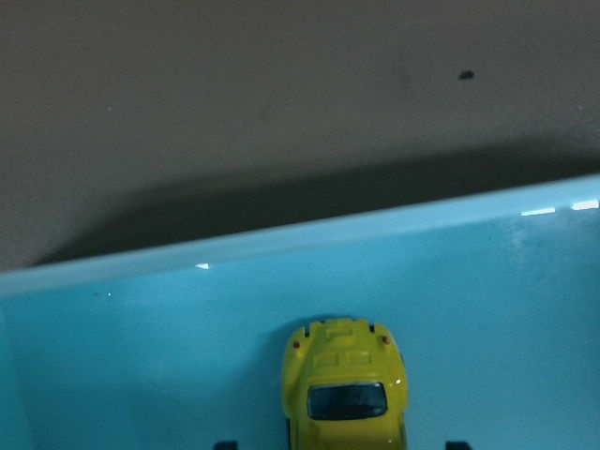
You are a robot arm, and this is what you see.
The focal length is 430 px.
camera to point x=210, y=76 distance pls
around 17.2 cm
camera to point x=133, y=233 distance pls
around 17.7 cm
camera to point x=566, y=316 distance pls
around 17.4 cm
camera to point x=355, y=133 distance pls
around 17.1 cm
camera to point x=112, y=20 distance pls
around 17.1 cm
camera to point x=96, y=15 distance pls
around 17.1 cm
